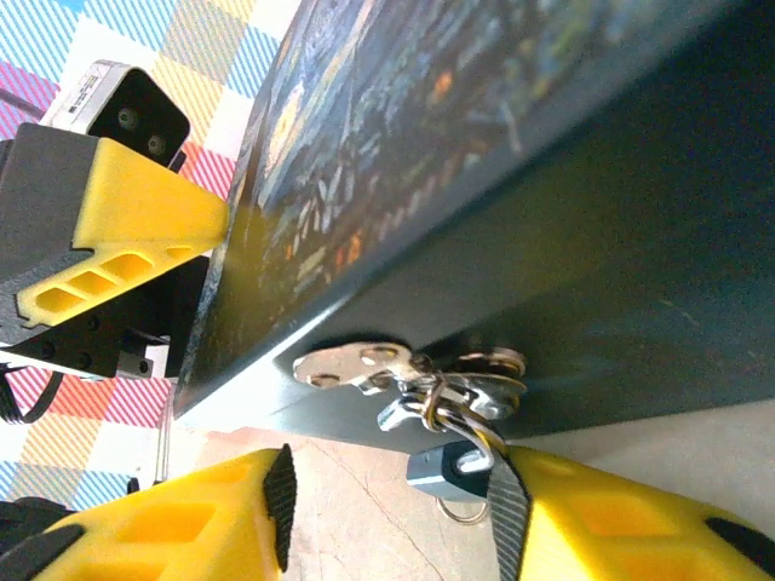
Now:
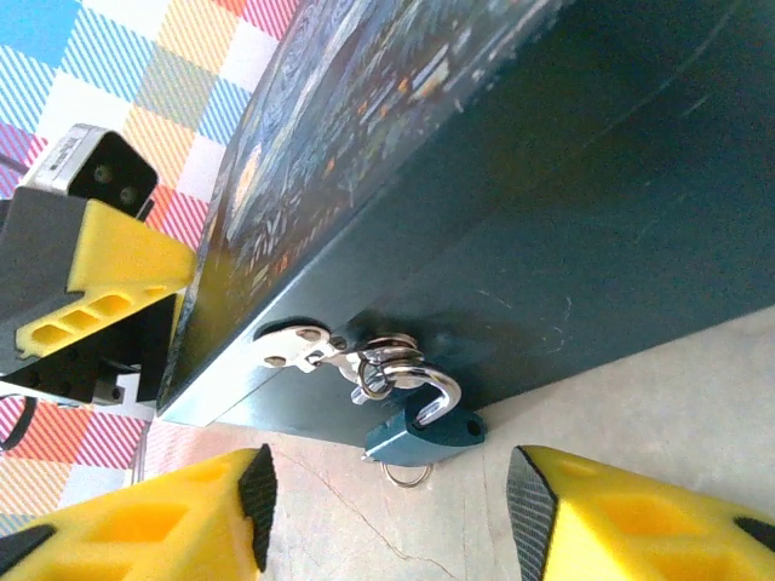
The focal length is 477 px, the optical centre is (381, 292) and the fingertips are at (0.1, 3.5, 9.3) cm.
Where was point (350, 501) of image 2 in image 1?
[394, 515]
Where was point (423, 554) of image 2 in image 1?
out of view
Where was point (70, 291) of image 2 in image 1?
[77, 247]
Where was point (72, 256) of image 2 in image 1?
[79, 204]
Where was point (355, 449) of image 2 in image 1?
[407, 458]
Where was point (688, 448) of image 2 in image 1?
out of view
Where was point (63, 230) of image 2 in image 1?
[70, 174]
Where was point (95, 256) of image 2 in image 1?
[106, 205]
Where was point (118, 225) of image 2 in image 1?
[135, 169]
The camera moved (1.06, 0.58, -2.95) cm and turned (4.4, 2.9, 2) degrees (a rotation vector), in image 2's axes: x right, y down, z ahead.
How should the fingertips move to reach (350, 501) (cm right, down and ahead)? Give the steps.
Same point in image 1: (394, 515)
Lens distortion: small
Without the rotation = (394, 515) rotated by (-4.4, -2.9, -2) degrees = (379, 561)
Disparity in y = 561 − 501 = 60 px
Pixels from centre = 561 − 292 = 269 px
Depth = (focal length × move down − pixels from centre × move ahead) ÷ disparity = (477 × 0.58 − 269 × (-2.95)) ÷ 60 = (276.66 − (-793.55)) ÷ 60 = 1070.21 ÷ 60 = 17.8 cm
Right of the camera = (x − centre x) × depth ÷ focal length = (350 − 381) × 17.8 ÷ 477 = -1.2 cm
Down from the camera = (y − centre y) × depth ÷ focal length = (501 − 292) × 17.8 ÷ 477 = 7.8 cm
From the fingertips = (right, down, depth) − fingertips = (-1.2, 7.8, 17.8) − (0.1, 3.5, 9.3) = (-1.3, 4.3, 8.5) cm
Between the fingers? no
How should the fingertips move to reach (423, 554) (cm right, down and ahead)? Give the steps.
Same point in image 1: out of view, so can't triangulate
Depth by eye ≈ 13.7 cm
Right of the camera = (x − centre x) × depth ÷ focal length = (423 − 381) × 13.7 ÷ 477 = 1.2 cm
Down from the camera = (y − centre y) × depth ÷ focal length = (554 − 292) × 13.7 ÷ 477 = 7.5 cm
From the fingertips = (right, down, depth) − fingertips = (1.2, 7.5, 13.7) − (0.1, 3.5, 9.3) = (1.1, 4.0, 4.4) cm
Between the fingers? no
